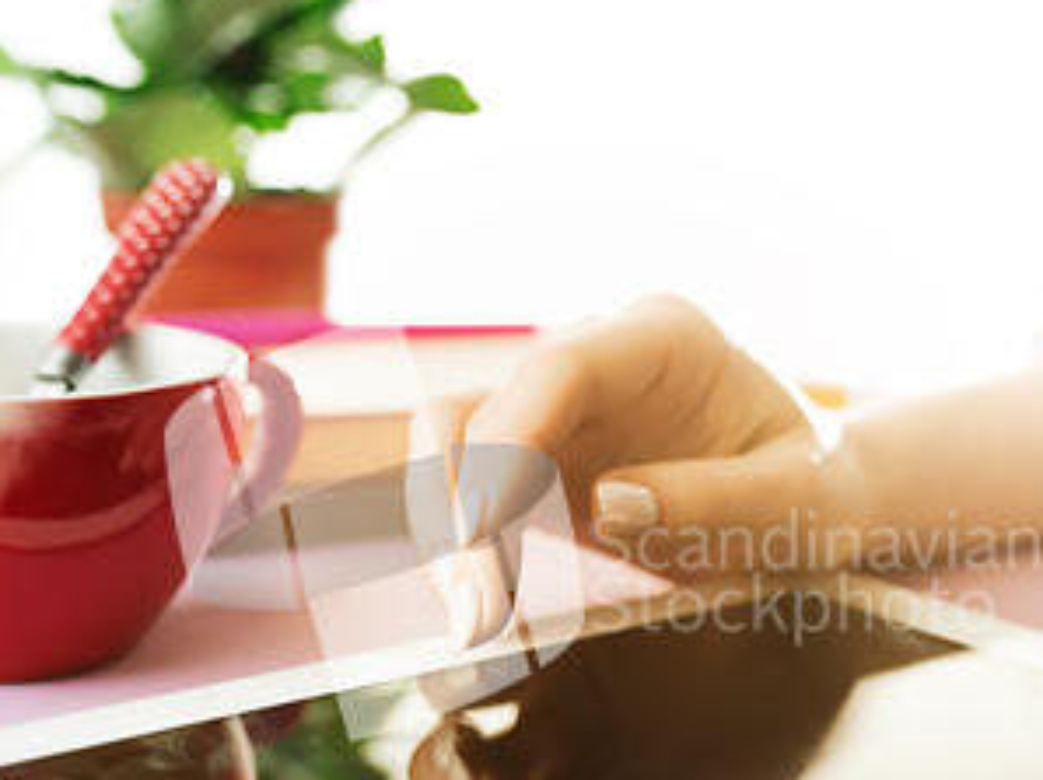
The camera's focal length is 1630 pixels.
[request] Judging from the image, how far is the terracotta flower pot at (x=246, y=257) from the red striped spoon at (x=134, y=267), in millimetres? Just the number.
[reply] 218
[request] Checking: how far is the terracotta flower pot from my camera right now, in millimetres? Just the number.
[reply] 555
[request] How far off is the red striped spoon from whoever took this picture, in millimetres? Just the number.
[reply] 341
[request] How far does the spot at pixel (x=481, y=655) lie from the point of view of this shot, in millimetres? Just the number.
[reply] 325
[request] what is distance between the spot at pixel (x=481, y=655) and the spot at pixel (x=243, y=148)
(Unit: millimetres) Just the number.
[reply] 314
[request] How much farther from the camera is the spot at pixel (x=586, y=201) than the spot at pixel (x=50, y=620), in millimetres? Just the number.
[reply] 433
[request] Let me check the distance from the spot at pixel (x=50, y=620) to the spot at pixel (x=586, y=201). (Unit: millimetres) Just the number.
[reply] 476
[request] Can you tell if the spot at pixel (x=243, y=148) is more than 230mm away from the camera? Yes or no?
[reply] Yes.
